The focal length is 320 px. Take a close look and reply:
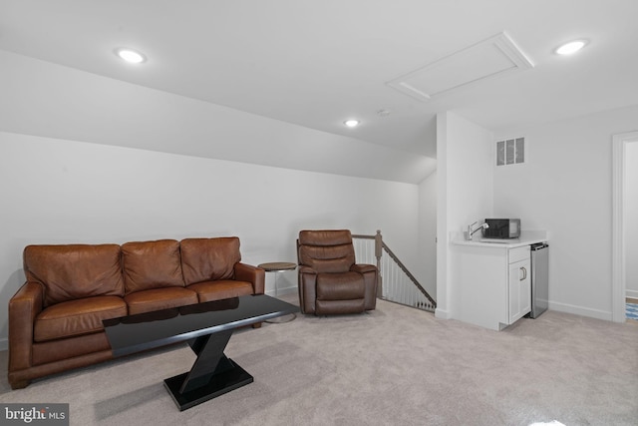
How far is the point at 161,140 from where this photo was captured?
12.3 ft

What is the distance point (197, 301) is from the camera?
10.1 ft

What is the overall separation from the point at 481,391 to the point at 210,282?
8.82 feet

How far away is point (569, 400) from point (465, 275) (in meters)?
1.68

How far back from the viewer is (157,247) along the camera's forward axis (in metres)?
3.40

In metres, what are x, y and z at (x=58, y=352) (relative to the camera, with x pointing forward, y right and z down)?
(2.35, -1.93, 1.03)

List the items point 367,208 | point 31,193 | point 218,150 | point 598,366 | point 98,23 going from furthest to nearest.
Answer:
1. point 367,208
2. point 218,150
3. point 31,193
4. point 598,366
5. point 98,23

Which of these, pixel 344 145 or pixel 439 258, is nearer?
pixel 439 258

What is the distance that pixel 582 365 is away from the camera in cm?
254

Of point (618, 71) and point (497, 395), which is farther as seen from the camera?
point (618, 71)

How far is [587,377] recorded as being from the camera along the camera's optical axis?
92.6 inches

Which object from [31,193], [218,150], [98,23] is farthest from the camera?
[218,150]

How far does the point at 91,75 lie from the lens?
2.86m

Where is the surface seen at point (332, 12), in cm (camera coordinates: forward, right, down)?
(199, 8, -126)

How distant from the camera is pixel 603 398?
2.08 meters

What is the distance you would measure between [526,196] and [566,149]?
719 mm

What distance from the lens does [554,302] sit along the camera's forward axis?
13.4 feet

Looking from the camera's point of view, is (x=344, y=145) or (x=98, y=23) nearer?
(x=98, y=23)

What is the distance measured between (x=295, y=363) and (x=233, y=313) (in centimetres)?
71

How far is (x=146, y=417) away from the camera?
192 cm

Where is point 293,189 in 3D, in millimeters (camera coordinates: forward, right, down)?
(5168, -414, -389)

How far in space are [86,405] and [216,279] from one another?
1.73 metres

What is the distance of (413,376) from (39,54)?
3823mm
